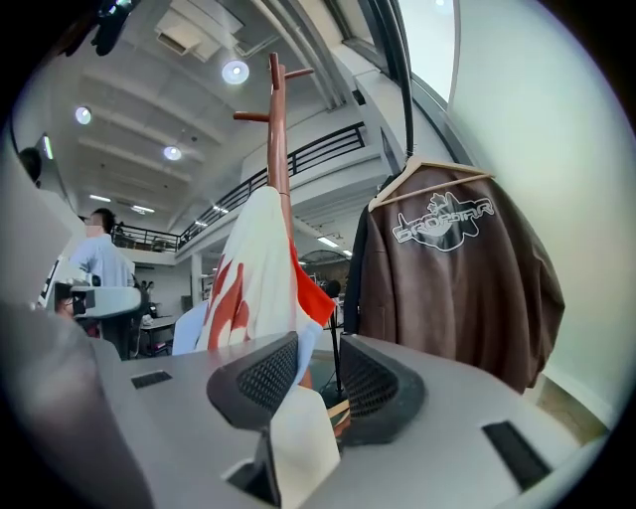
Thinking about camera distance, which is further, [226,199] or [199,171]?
[199,171]

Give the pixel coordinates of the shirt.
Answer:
[256, 273]

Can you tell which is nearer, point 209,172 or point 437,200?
point 437,200

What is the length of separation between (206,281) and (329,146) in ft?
16.083

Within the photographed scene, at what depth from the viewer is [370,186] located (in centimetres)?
194.5

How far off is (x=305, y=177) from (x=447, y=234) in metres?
2.211

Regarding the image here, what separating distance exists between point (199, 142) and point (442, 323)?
265.57 inches

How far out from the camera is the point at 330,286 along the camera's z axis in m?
1.247

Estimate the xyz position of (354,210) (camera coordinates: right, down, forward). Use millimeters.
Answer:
(808, -1124, 3193)

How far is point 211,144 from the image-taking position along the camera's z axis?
3.739 m

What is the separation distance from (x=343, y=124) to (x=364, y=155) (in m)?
1.358

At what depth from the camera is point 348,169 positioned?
188.9 cm

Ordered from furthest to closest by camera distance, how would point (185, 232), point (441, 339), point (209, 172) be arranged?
point (185, 232) > point (209, 172) > point (441, 339)

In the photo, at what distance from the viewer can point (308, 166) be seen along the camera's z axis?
2.472 m

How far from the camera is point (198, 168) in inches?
177.36

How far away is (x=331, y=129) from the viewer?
240.3 cm

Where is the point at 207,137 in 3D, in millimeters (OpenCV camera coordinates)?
(-3633, -4041, 3411)

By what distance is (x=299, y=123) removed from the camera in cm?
284.3
